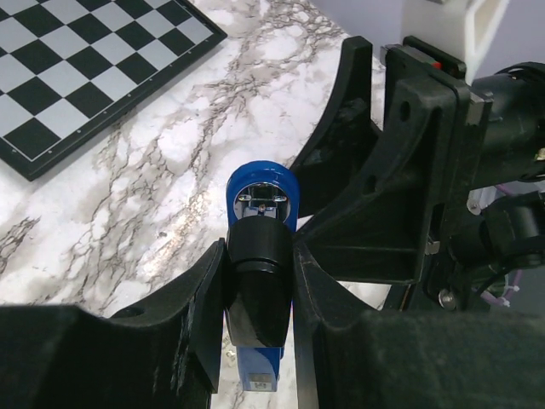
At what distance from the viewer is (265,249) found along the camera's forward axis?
0.12 metres

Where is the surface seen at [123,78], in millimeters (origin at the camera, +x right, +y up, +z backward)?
(-177, 151, -385)

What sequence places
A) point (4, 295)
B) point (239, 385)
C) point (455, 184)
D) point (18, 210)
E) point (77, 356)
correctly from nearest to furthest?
point (77, 356)
point (239, 385)
point (455, 184)
point (4, 295)
point (18, 210)

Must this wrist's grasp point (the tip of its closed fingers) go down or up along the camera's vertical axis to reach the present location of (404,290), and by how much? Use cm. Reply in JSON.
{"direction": "down", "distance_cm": 9.4}

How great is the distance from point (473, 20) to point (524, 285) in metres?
0.56

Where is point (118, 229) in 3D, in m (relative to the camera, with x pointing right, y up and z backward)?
(-0.163, -0.022, -0.347)

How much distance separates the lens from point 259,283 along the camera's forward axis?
9.6 centimetres

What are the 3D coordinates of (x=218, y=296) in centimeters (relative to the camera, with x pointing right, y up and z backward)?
(-1.5, -2.3, -8.6)

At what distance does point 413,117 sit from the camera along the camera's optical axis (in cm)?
11.9

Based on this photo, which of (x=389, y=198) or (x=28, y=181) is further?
(x=28, y=181)

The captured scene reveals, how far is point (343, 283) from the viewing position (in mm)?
422

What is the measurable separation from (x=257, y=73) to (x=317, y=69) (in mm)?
110

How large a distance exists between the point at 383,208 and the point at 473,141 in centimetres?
4.6

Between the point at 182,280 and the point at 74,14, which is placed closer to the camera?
the point at 182,280

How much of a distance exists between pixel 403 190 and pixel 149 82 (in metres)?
0.36

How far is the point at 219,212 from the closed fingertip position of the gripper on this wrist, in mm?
253

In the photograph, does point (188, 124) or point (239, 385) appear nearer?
point (239, 385)

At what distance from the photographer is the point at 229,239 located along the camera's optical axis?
0.13 m

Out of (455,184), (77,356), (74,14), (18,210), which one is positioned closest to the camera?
(77,356)

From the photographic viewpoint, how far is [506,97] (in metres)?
0.15

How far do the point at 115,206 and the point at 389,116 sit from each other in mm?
311

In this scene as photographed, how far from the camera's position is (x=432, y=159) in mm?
129

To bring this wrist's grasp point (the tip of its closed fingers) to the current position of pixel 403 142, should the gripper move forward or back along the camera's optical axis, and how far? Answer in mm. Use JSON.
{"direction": "back", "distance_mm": 24}

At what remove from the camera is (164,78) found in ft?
1.34

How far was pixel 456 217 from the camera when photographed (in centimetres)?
15.9

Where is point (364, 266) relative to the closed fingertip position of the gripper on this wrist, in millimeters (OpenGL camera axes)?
(54, -12, -28)

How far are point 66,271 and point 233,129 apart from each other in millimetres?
252
